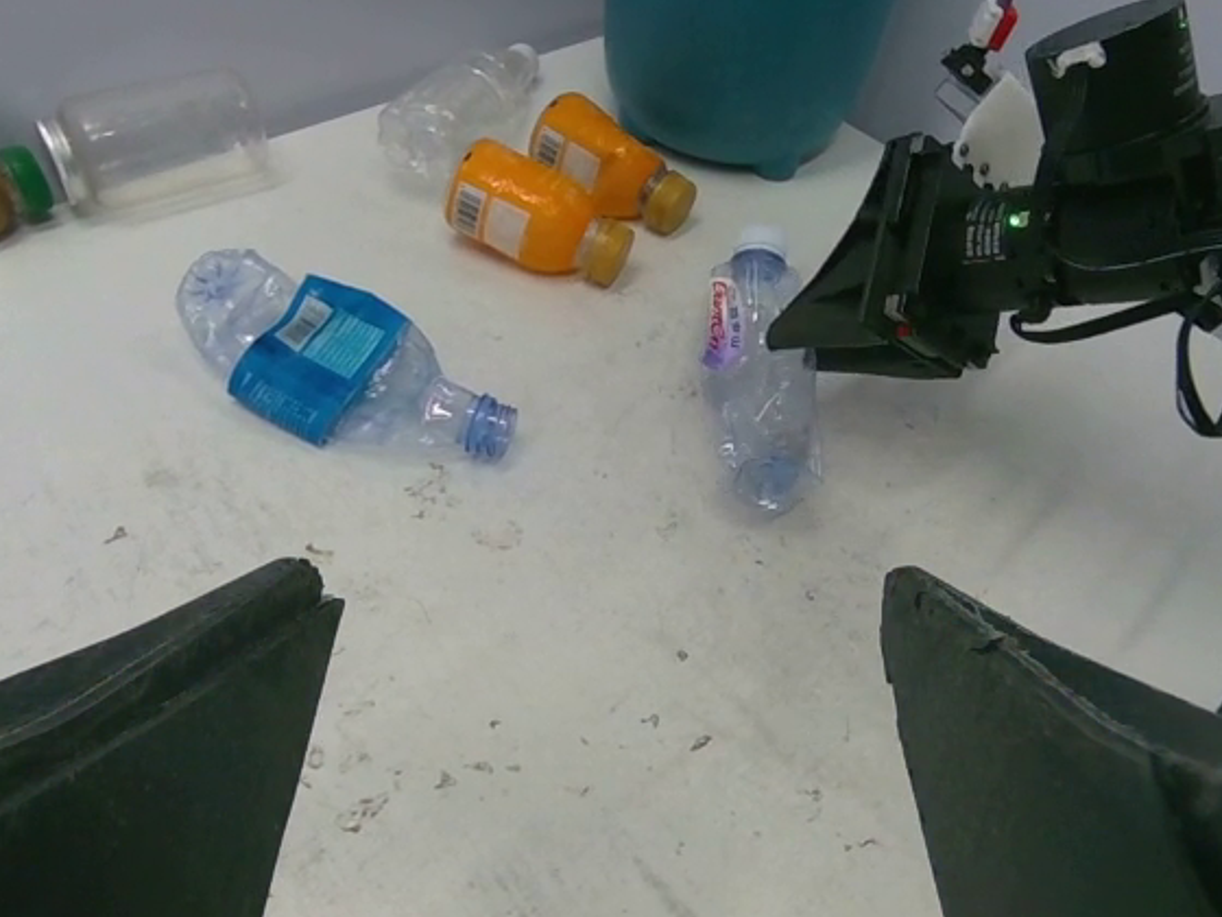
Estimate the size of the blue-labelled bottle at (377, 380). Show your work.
Actual span ≈ 20.1 cm
Endpoints: (180, 310), (513, 429)
Apparent span = sqrt((513 - 180)^2 + (429 - 310)^2) = 354 px
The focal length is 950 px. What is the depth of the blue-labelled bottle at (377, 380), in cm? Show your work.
Distance = focal length * actual span / apparent span = 950 * 20.1 / 354 = 53.9 cm
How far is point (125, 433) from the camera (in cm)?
50.0
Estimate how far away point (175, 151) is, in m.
0.619
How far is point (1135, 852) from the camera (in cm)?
7.2
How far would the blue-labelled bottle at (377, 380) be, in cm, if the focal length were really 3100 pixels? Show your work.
Distance = focal length * actual span / apparent span = 3100 * 20.1 / 354 = 176.0 cm
